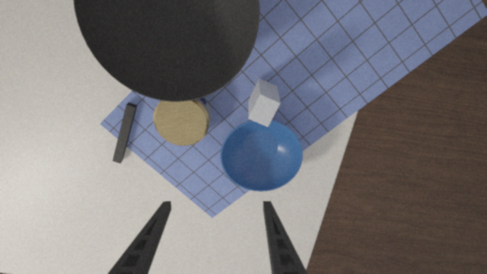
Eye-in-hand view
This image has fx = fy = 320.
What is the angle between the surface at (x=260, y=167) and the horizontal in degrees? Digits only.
36
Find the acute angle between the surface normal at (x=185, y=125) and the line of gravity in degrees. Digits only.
0
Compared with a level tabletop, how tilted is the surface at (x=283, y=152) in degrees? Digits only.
37
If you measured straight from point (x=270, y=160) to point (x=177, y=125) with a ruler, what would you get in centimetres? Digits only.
16.6
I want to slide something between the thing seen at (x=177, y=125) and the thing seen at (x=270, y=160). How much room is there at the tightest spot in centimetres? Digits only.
2.9
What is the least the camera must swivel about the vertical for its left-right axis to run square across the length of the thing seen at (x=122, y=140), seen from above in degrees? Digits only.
19
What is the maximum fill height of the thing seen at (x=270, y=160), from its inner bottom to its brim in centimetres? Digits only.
3.7
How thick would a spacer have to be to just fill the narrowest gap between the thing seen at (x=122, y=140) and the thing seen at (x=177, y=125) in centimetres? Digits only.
3.3
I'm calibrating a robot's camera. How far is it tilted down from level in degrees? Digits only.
64
